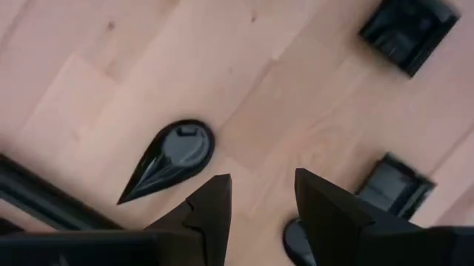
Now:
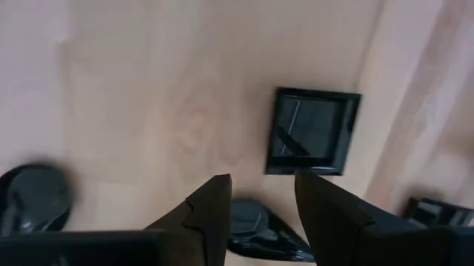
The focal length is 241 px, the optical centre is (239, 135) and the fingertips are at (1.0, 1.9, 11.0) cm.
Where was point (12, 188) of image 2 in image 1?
[167, 144]
